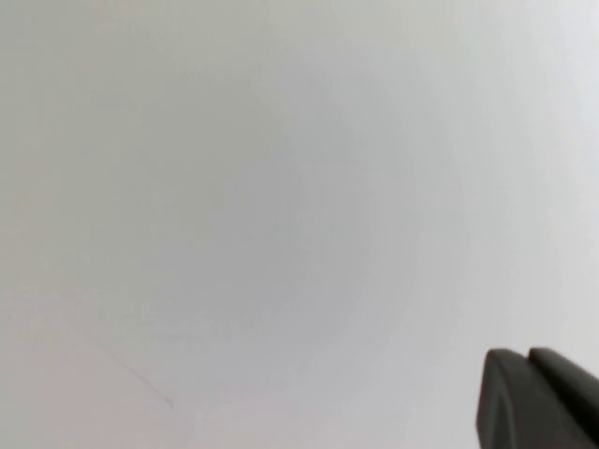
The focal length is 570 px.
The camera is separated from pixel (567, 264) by 383 millimeters.
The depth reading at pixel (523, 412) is 90 millimeters.
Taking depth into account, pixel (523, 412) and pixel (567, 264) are 327 millimeters apart.
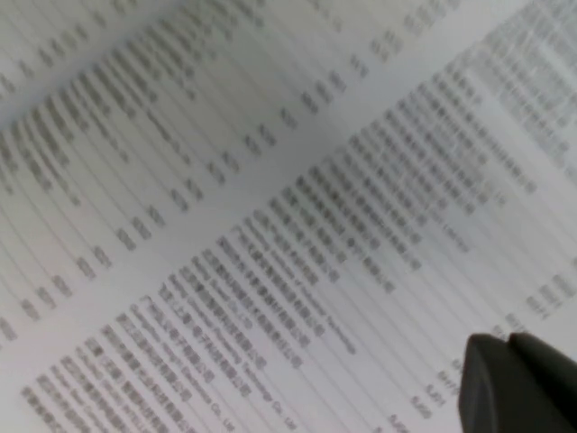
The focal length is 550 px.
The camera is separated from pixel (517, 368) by 98 millimeters.
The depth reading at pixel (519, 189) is 179 millimeters.
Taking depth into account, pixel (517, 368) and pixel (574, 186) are 103 millimeters apart.
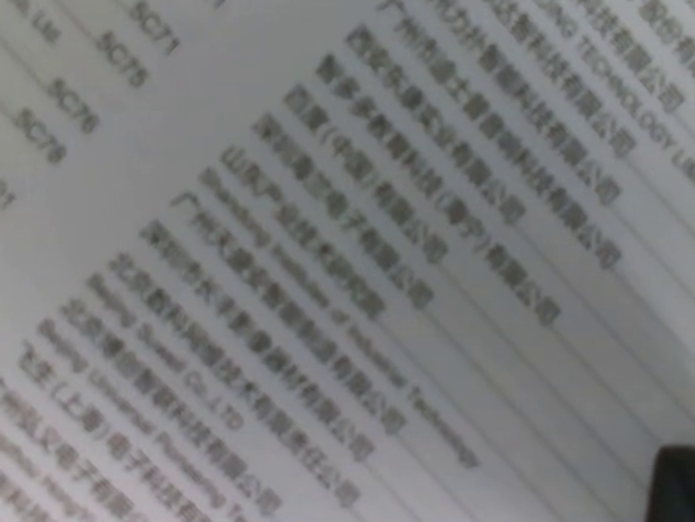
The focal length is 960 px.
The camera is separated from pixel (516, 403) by 124 millimeters.
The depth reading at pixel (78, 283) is 121 millimeters.
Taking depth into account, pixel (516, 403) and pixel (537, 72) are 42 millimeters apart.
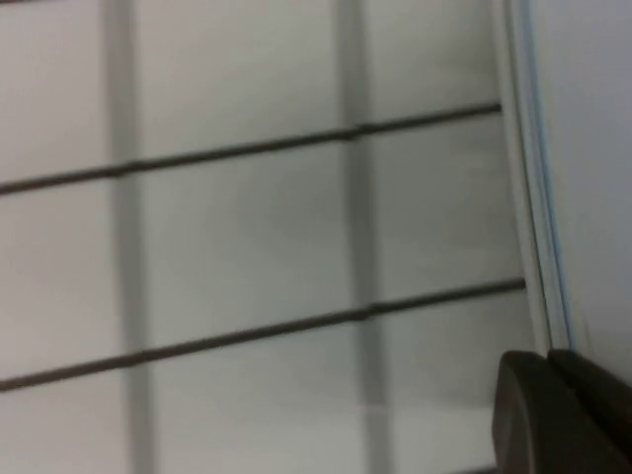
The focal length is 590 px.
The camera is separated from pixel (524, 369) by 102 millimeters.
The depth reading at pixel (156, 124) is 161 millimeters.
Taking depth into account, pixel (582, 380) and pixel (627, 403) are 9 millimeters apart.
